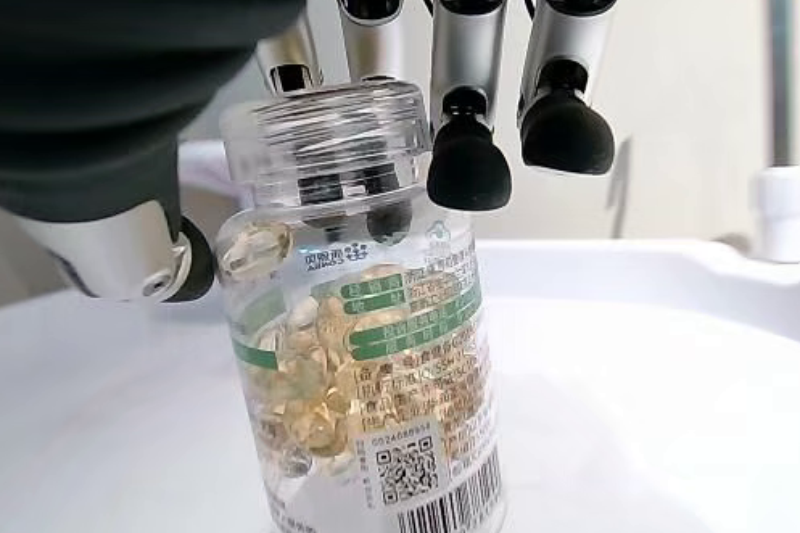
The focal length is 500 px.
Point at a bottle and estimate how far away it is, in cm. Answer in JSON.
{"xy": [366, 359], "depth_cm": 8.6}
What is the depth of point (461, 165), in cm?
8.1
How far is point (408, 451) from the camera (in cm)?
9.1
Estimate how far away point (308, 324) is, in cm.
8.5
